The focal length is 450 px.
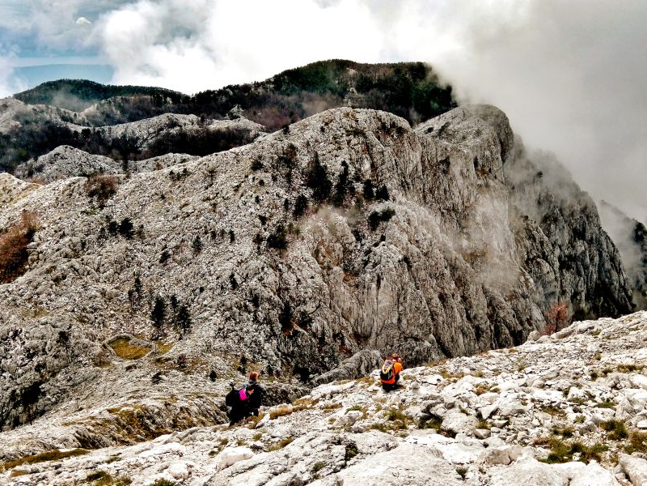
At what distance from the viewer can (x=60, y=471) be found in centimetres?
1903

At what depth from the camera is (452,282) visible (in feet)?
218

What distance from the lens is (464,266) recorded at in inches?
2761

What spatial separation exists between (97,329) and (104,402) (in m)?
12.5

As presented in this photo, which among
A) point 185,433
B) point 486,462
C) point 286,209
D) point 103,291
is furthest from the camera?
point 286,209

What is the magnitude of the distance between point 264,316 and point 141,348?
41.0 feet

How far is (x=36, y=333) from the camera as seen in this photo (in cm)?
4635

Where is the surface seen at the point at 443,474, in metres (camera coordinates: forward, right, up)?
(12.00, 3.31, -6.34)

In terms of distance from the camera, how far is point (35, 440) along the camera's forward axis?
28.1 m

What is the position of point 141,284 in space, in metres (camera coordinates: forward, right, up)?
(54.49, -21.16, -4.87)

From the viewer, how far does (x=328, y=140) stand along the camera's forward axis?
72.0 meters

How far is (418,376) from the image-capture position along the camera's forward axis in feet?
89.5

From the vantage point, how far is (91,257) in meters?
56.8

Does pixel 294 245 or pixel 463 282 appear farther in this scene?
pixel 463 282

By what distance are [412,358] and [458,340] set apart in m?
10.7

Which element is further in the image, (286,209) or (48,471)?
(286,209)

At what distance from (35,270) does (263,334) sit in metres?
27.6

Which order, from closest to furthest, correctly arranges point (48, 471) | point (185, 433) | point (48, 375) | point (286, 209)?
1. point (48, 471)
2. point (185, 433)
3. point (48, 375)
4. point (286, 209)

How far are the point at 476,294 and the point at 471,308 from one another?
275 cm

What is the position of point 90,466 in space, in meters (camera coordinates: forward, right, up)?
(19.12, -9.41, -9.09)

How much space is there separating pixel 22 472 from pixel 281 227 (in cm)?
4211

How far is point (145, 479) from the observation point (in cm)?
1623

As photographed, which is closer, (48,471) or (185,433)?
(48,471)
